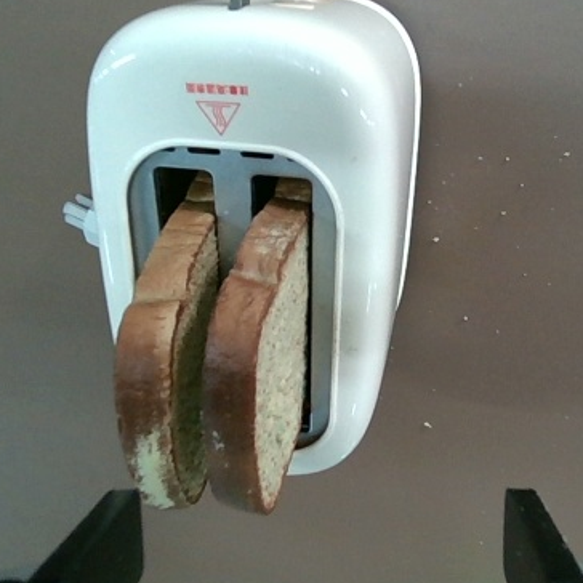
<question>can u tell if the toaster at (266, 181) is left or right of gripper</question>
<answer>Left.</answer>
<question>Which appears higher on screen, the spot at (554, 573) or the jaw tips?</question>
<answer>The jaw tips.</answer>
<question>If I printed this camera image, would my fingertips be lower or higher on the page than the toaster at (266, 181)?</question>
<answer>Lower.</answer>
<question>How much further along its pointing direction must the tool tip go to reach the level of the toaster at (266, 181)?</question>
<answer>Roughly 4 in.</answer>
